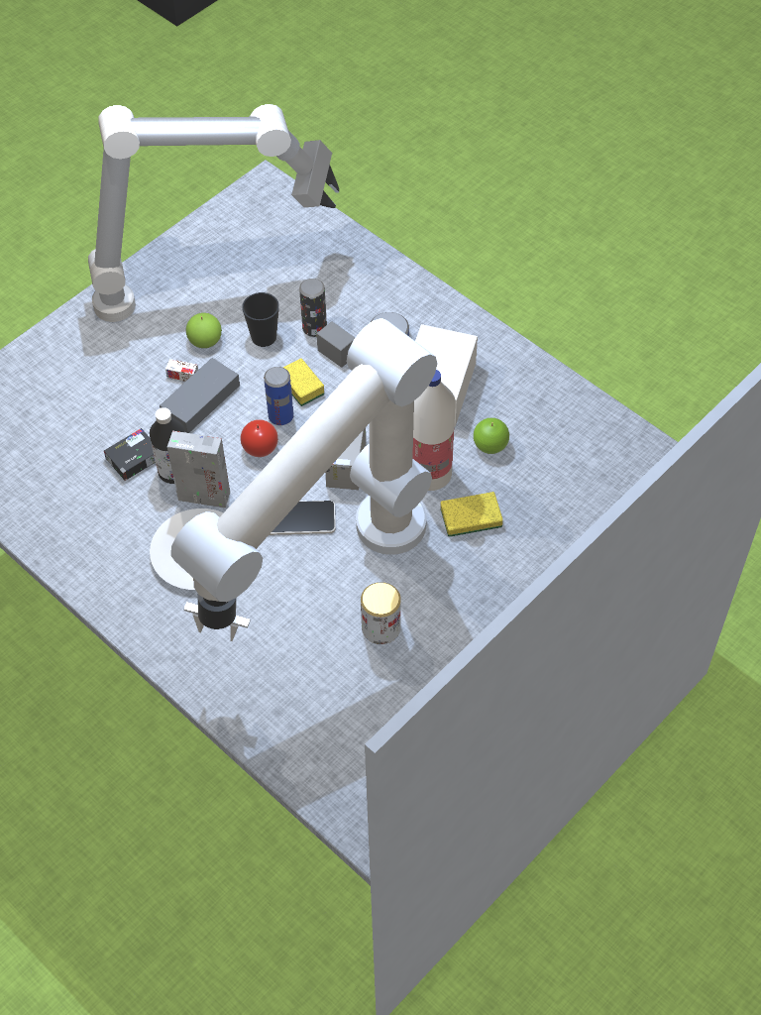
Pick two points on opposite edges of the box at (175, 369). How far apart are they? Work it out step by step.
Actual span ≈ 6.1 cm
Endpoints: (165, 368), (193, 373)
Apparent span = sqrt((193 - 165)^2 + (373 - 368)^2) = 28 px
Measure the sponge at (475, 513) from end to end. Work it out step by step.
Actual span ≈ 11.2 cm
Endpoints: (443, 519), (498, 509)
Apparent span = sqrt((498 - 443)^2 + (519 - 509)^2) = 56 px
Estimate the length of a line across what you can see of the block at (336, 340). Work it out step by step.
Actual span ≈ 6.5 cm
Endpoints: (326, 355), (344, 330)
Apparent span = sqrt((344 - 326)^2 + (355 - 330)^2) = 31 px
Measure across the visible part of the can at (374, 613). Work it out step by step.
Actual span ≈ 7.2 cm
Endpoints: (361, 613), (400, 613)
Apparent span = 400 - 361 = 39 px
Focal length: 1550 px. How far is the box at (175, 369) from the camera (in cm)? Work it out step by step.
Depth = focal length * actual span / apparent span = 1550 * 6.1 / 28 = 337.7 cm
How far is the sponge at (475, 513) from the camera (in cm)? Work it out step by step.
Depth = focal length * actual span / apparent span = 1550 * 11.2 / 56 = 310.0 cm
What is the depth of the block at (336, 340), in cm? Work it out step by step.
Depth = focal length * actual span / apparent span = 1550 * 6.5 / 31 = 325.0 cm
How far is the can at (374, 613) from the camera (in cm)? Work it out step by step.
Depth = focal length * actual span / apparent span = 1550 * 7.2 / 39 = 286.2 cm
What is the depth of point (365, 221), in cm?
452.7
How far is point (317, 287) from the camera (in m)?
3.217
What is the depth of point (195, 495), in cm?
305.1
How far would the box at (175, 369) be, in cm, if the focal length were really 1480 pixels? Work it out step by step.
Depth = focal length * actual span / apparent span = 1480 * 6.1 / 28 = 322.4 cm
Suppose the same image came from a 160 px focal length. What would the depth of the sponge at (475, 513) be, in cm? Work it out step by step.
Depth = focal length * actual span / apparent span = 160 * 11.2 / 56 = 32.0 cm
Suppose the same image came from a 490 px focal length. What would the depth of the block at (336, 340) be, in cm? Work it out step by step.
Depth = focal length * actual span / apparent span = 490 * 6.5 / 31 = 102.7 cm
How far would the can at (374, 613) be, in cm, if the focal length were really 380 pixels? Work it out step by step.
Depth = focal length * actual span / apparent span = 380 * 7.2 / 39 = 70.2 cm
